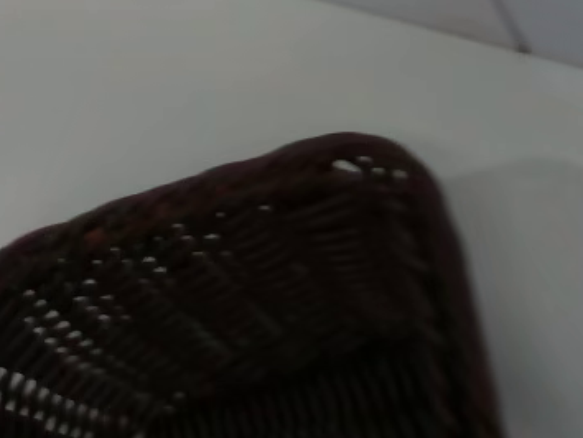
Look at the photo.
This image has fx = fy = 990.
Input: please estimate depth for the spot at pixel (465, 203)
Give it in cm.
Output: 39.1 centimetres
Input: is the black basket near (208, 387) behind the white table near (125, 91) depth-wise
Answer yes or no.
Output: No
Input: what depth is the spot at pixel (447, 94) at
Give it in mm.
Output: 414 millimetres
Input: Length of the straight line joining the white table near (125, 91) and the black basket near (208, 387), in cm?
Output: 16.8 centimetres
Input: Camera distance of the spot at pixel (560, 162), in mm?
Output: 379 millimetres
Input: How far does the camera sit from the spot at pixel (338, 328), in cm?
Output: 38.3 centimetres
